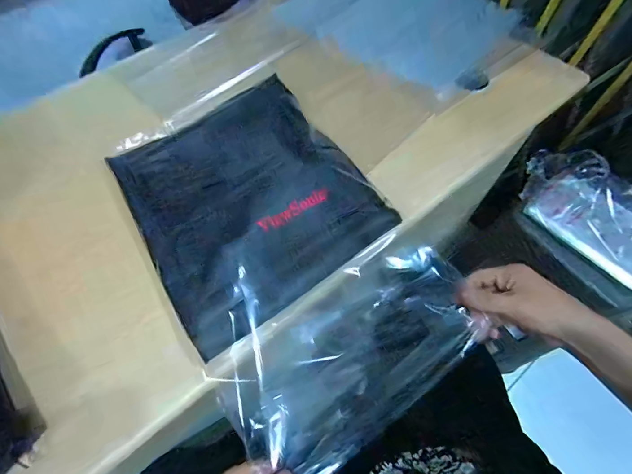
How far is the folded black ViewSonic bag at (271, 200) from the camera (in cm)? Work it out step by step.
Edge pixels: (169, 300), (359, 168)
True size ≈ 28.0 cm
Size in pixels = √((359 − 169)² + (300 − 168)²) = 231 px
Focal length ≈ 320 px
Distance from the camera = focal length × true size ÷ size in pixels = 320 × 28.0 ÷ 231 = 38.8 cm
